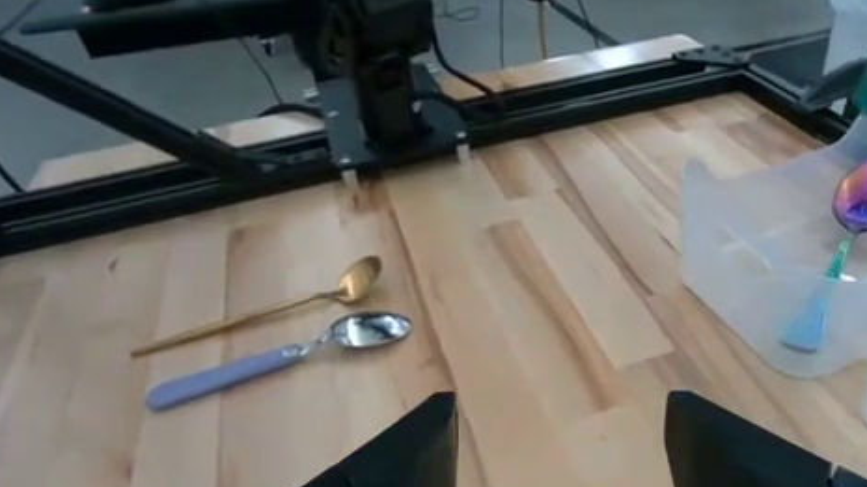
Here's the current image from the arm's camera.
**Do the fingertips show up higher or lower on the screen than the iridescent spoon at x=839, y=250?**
The fingertips are lower in the image.

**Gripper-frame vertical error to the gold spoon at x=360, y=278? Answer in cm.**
In the end effector's frame, the vertical correction needed to align with the gold spoon at x=360, y=278 is 7.1 cm down.

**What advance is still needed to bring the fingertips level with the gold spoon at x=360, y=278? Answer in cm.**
Roughly 30.5 cm.

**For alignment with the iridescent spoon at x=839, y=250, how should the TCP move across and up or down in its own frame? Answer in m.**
The in-plane displacement from the gripper axis to the iridescent spoon at x=839, y=250 amounts to 0.208 m to the right and 0.049 m down.

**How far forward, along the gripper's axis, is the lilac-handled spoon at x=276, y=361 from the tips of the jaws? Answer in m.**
Close to 0.246 m.

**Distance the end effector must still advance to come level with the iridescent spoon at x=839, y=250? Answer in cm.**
Close to 29.9 cm.

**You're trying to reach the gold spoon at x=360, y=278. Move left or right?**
Left, I think.

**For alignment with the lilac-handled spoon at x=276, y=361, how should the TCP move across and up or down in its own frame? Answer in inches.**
Move the gripper 6.3 in to the left and 4.2 in down.

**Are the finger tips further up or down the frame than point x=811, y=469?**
In the frame, the finger tips appear further up.

